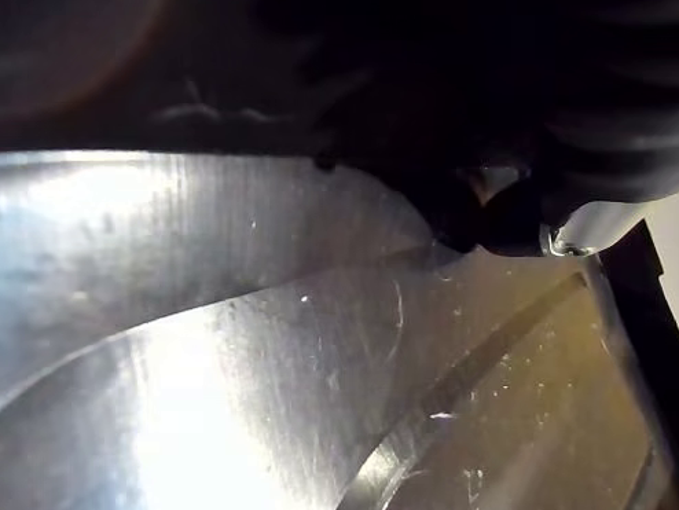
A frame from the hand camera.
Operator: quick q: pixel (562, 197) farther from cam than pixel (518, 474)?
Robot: nope
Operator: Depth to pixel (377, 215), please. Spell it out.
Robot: one hundred twenty-four millimetres
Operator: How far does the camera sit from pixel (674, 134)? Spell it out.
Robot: seventy-seven millimetres
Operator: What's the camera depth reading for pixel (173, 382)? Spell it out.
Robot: ninety-nine millimetres
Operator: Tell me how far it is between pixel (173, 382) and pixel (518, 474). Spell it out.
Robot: one hundred five millimetres
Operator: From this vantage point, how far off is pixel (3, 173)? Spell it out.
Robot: eighty-five millimetres
